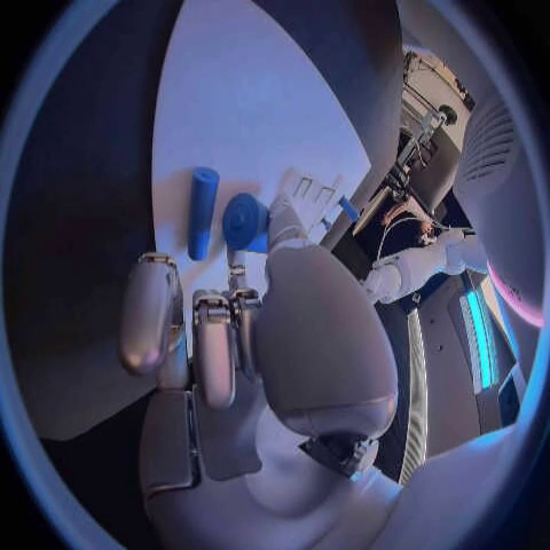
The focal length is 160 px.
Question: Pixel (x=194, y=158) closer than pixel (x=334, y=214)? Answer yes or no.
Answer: Yes.

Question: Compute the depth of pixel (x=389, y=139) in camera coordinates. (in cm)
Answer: That's 24.6 centimeters.

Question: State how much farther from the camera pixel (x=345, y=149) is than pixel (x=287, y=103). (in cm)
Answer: By about 8.1 centimeters.

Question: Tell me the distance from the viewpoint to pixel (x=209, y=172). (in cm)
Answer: 7.1 centimeters.

